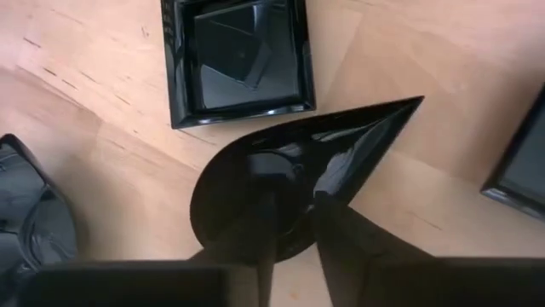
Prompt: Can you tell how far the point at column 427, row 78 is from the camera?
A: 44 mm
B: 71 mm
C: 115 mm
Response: C: 115 mm

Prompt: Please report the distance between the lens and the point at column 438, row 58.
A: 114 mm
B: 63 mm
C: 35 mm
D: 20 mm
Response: A: 114 mm

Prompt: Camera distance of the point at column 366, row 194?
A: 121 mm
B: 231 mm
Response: A: 121 mm

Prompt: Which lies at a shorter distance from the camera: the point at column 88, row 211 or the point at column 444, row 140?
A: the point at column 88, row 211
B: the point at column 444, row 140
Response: B: the point at column 444, row 140

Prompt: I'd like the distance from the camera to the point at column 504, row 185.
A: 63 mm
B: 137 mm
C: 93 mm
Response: C: 93 mm

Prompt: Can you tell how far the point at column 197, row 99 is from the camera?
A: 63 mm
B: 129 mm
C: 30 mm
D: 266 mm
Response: B: 129 mm

